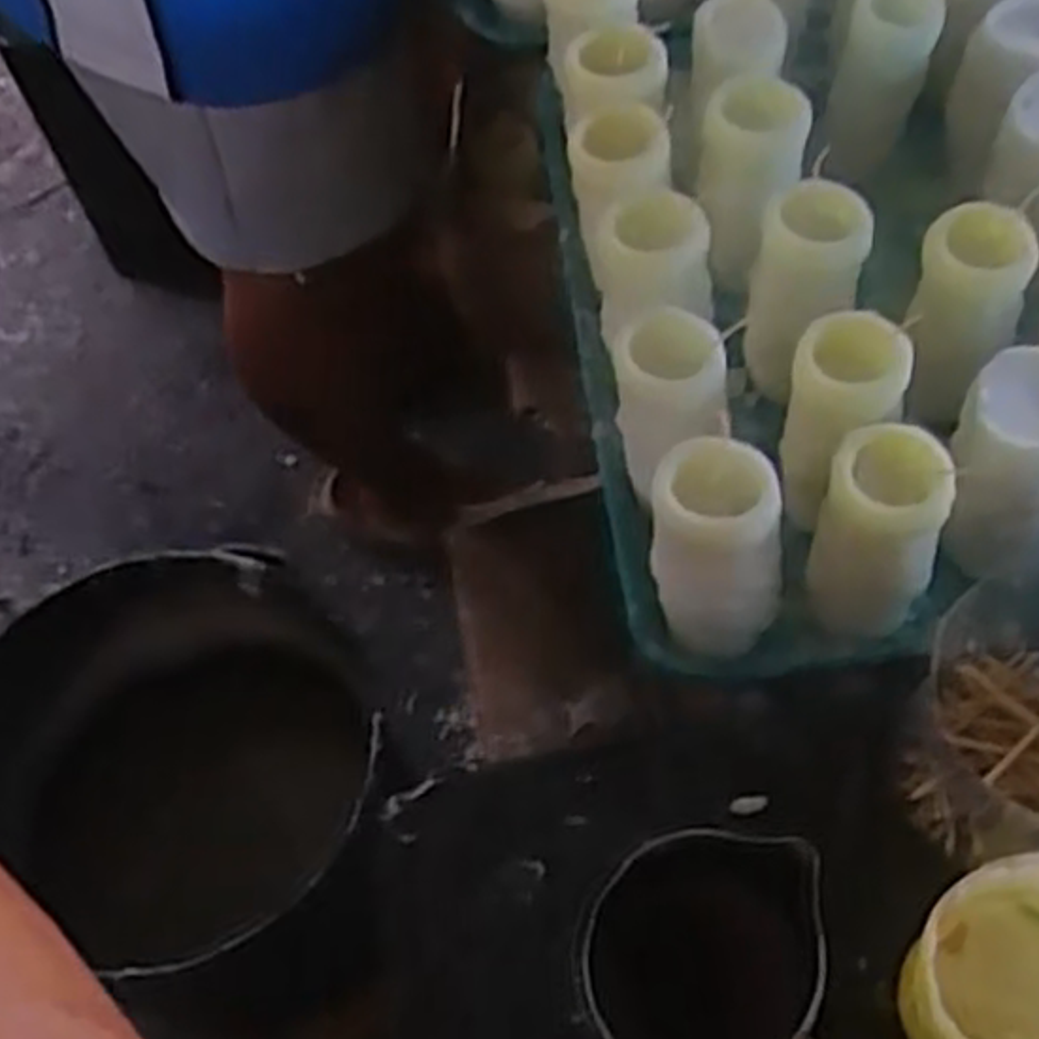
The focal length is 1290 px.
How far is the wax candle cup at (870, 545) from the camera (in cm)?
58.7
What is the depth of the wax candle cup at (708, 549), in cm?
57.8
